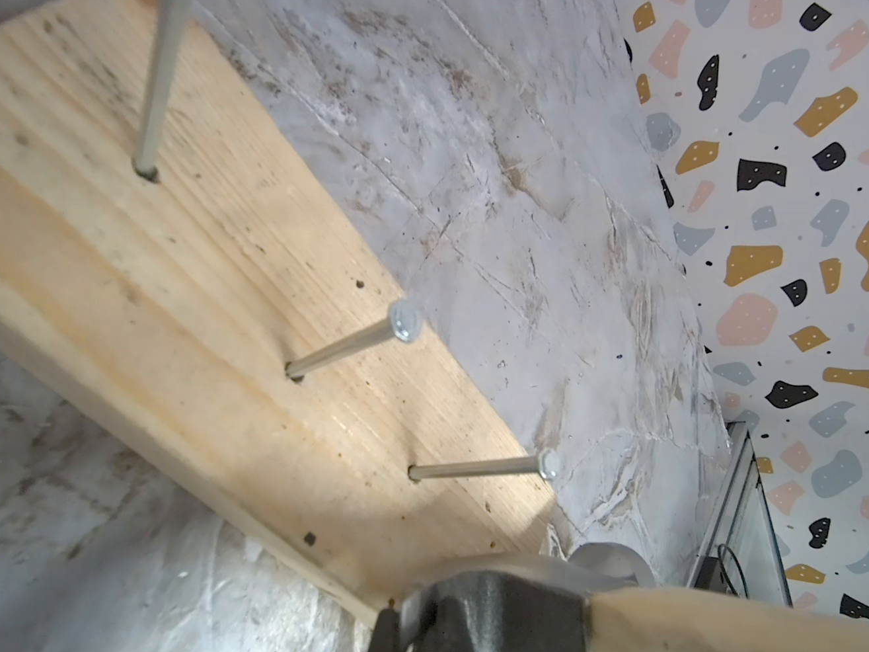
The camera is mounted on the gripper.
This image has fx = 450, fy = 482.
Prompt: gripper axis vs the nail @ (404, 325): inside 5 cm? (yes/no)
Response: No.

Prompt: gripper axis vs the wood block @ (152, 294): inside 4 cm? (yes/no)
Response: No.

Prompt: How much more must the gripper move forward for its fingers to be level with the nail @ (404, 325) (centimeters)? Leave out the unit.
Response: 0.9

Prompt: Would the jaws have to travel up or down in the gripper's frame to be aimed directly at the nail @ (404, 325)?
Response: up

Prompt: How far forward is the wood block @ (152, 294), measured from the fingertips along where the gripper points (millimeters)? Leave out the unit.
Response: 29

